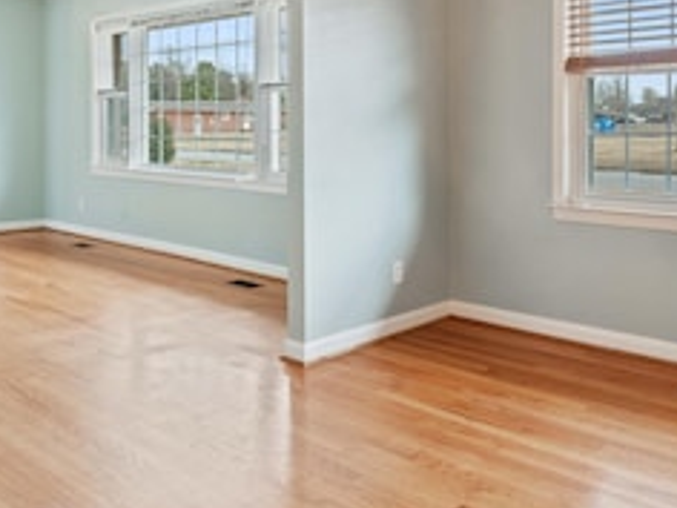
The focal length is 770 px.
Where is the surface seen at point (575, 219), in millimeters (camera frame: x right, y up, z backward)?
(1228, 185, -3840)

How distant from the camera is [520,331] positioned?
418 cm

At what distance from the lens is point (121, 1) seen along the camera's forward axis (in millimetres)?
7094

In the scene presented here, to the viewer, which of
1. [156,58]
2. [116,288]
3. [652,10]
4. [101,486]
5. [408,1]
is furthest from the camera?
[156,58]

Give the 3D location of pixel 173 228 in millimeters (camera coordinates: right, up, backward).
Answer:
(-1355, 277, -6852)

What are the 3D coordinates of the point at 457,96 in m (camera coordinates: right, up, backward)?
(0.70, 0.92, -4.28)

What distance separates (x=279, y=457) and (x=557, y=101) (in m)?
2.19

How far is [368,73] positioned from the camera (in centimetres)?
390

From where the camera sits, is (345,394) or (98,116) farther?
(98,116)

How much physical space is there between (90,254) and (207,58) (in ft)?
6.46

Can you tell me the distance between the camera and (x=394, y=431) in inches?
119

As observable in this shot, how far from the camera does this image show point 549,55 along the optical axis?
3799 millimetres

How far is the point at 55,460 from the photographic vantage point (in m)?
2.96

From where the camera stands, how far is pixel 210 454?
2935 millimetres

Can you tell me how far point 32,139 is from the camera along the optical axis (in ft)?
27.5

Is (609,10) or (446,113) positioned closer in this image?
(609,10)

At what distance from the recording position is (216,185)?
6309 mm

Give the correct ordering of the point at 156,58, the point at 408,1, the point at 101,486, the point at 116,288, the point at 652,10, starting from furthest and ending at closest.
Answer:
1. the point at 156,58
2. the point at 116,288
3. the point at 408,1
4. the point at 652,10
5. the point at 101,486

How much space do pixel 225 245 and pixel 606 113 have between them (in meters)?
3.50

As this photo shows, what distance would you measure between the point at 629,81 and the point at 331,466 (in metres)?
2.27

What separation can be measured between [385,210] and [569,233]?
3.18 feet

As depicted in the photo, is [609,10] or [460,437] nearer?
[460,437]

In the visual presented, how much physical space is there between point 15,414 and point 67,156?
5221 millimetres
